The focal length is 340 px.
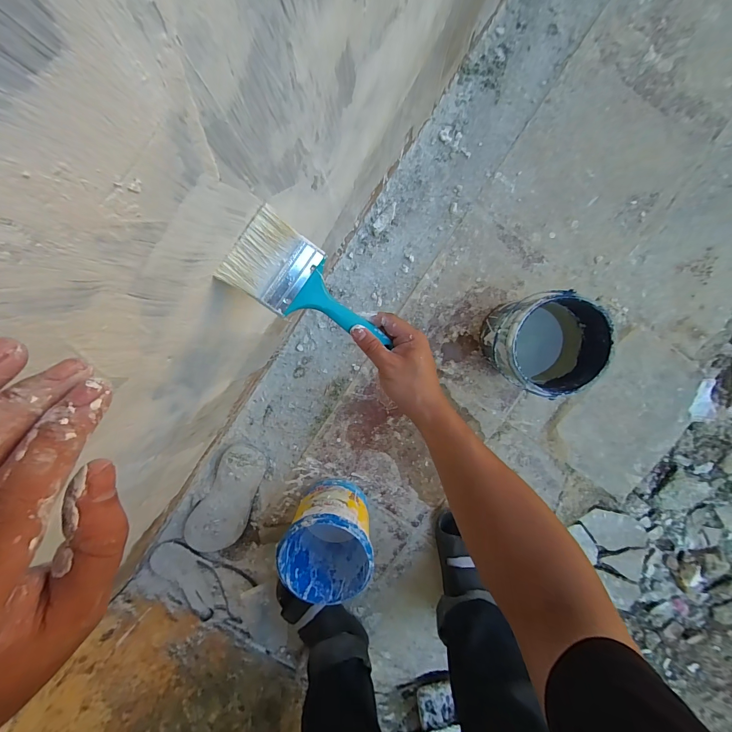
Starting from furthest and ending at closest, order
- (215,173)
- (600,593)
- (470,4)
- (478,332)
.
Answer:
(478,332), (470,4), (600,593), (215,173)

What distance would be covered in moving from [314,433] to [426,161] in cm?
57.1

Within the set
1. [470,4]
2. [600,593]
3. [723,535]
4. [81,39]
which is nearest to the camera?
[81,39]

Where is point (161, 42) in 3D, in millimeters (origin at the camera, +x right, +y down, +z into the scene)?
(-90, -143, 152)

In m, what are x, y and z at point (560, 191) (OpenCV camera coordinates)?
(0.362, -0.324, 0.640)

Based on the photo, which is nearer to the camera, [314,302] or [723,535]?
[314,302]

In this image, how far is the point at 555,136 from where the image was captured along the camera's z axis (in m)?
0.626

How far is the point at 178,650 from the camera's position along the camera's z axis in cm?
70.8

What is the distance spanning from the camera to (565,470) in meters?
0.724

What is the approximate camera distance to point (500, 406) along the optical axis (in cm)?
70.3

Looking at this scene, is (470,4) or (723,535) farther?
(723,535)

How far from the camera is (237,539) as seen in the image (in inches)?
29.72

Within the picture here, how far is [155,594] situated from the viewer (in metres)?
0.769

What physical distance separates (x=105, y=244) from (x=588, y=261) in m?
0.749

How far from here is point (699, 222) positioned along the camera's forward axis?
651mm

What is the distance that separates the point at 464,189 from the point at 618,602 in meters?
1.082

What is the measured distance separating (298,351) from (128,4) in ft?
1.891

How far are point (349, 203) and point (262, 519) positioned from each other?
0.658 metres

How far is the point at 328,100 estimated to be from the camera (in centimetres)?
30.0

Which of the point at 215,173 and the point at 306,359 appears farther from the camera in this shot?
the point at 306,359

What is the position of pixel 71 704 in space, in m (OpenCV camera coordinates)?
(-0.479, 0.551, 0.560)

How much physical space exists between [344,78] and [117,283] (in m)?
0.258

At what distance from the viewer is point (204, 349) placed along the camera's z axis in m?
0.375
